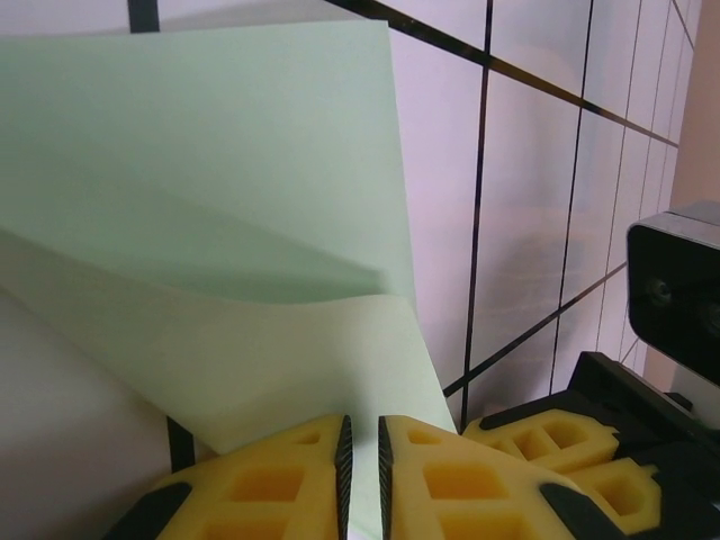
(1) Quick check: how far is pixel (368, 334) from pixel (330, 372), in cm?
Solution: I'd say 1.3 cm.
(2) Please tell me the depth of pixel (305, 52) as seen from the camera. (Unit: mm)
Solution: The camera is 78 mm from pixel (305, 52).
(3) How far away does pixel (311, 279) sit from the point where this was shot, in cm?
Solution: Approximately 8.6 cm.
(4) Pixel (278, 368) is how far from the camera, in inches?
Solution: Looks like 3.2 in.
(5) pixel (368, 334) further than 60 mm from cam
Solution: yes
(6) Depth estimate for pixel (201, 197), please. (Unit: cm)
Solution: I'd estimate 6.7 cm.
